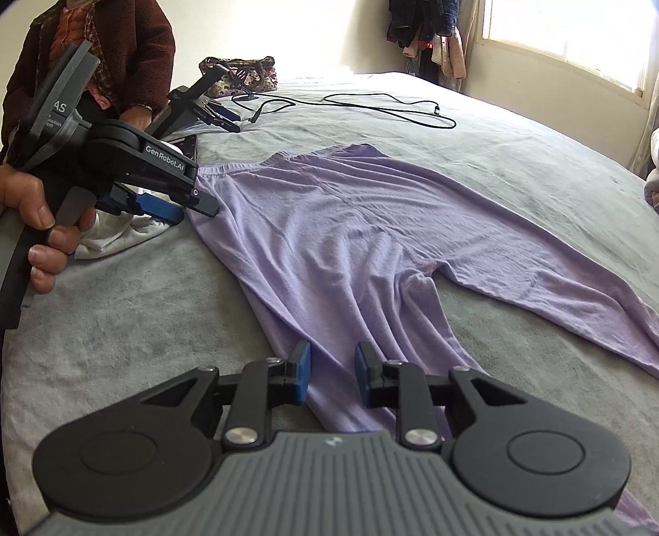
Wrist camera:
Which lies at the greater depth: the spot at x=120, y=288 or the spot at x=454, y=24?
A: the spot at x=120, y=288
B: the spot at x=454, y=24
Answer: B
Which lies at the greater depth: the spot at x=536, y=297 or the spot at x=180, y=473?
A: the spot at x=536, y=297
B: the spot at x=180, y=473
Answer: A
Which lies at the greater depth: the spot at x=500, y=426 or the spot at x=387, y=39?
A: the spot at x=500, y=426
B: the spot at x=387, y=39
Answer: B
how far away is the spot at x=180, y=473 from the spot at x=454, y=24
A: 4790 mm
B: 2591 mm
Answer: B
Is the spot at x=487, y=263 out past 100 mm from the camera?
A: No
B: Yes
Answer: B
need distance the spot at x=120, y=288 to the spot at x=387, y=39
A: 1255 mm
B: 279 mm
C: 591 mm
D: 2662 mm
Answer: D
